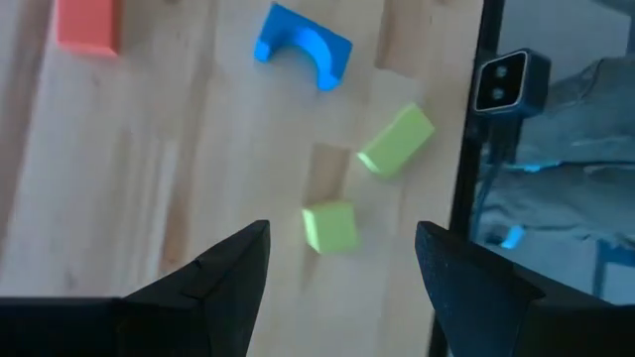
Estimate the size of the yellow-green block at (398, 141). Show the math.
Real span ≈ 6.2 cm
Endpoints: (370, 170), (425, 115)
Apparent span = √((425 − 370)² + (170 − 115)²) = 78 px
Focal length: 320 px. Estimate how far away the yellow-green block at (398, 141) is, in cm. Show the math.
Distance from the camera = focal length × real span / apparent span = 320 × 6.2 / 78 = 25.4 cm
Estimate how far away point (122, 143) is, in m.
0.208
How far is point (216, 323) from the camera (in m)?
0.062
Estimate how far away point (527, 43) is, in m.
0.295
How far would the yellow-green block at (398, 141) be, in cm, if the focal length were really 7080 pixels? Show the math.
Distance from the camera = focal length × real span / apparent span = 7080 × 6.2 / 78 = 562.8 cm
